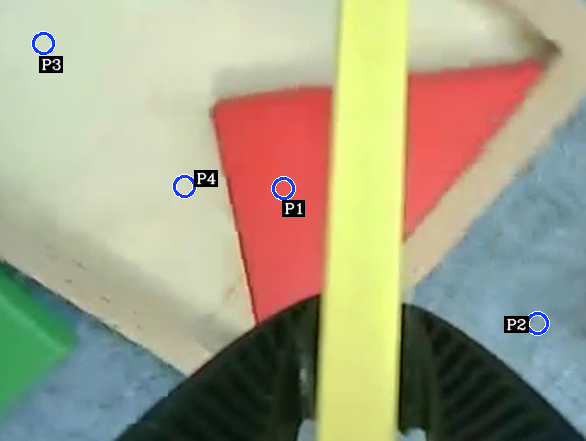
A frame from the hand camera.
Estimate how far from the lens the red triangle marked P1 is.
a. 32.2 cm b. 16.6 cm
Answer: b
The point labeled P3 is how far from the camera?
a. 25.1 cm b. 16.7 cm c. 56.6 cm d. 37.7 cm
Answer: b
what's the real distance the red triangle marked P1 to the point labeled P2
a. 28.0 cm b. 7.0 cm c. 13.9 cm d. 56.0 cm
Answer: b
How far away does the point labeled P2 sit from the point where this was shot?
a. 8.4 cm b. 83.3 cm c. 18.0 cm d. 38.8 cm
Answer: c
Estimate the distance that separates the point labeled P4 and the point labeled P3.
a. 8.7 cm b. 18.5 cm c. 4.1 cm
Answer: c
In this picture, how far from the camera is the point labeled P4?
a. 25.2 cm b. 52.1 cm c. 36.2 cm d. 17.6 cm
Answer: d
